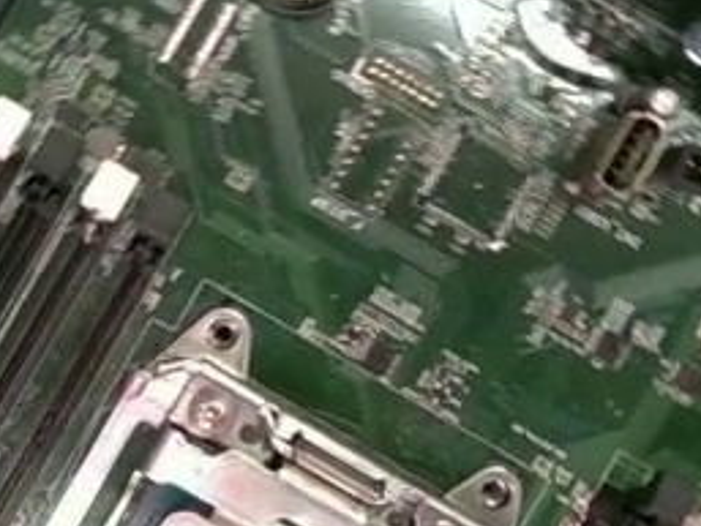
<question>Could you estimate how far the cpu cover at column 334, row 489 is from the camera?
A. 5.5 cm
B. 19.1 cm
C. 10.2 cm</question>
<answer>B</answer>
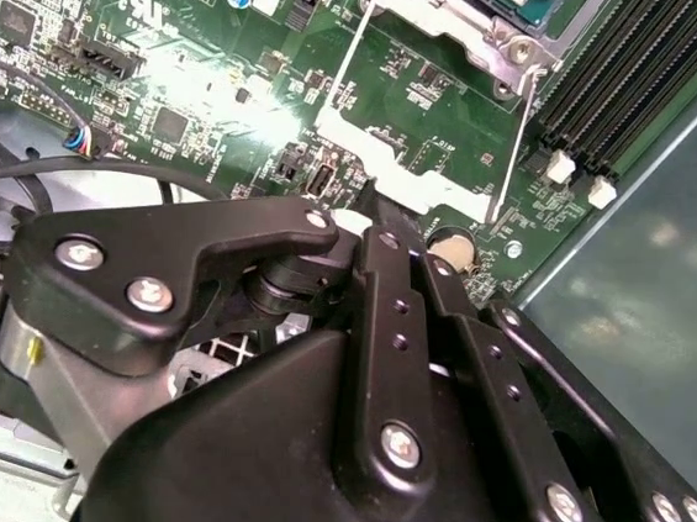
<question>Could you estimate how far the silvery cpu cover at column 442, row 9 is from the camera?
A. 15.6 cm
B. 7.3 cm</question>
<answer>A</answer>
